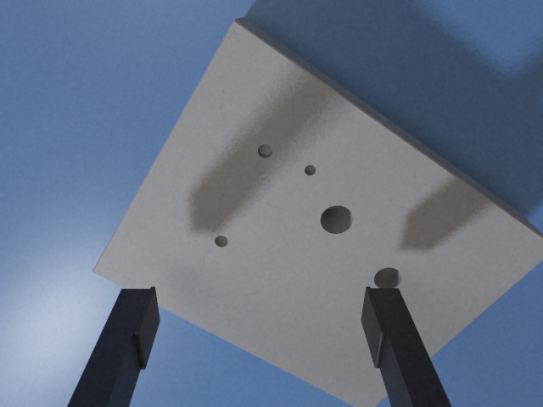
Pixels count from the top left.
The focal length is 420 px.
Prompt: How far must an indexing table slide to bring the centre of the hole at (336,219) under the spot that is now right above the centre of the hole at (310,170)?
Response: 0.023 m.

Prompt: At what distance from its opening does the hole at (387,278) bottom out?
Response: 0.008 m.

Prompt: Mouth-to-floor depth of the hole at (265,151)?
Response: 0.004 m.

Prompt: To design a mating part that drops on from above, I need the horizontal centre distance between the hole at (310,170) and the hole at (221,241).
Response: 0.045 m.

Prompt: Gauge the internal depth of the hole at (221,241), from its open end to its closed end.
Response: 0.004 m.

